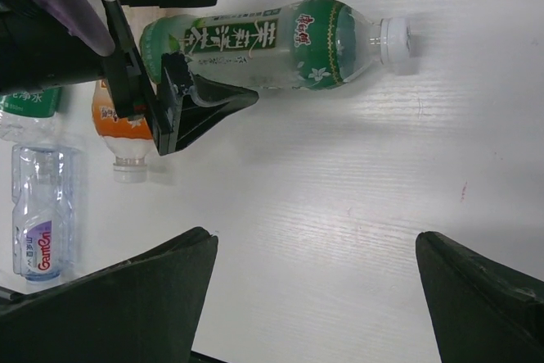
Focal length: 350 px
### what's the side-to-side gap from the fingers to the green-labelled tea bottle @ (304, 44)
0.009 meters to the left.

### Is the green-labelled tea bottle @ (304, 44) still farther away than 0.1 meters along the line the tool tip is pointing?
Yes.

